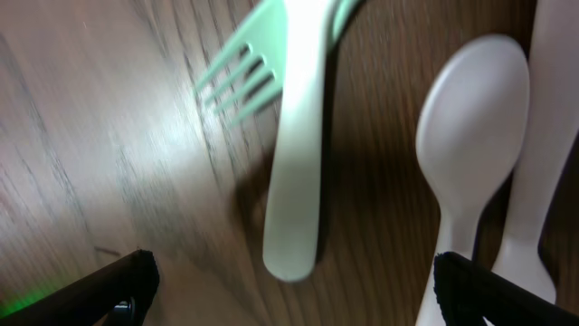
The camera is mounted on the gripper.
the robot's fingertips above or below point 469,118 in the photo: below
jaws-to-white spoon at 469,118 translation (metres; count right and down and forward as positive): (0.060, -0.043, 0.023)
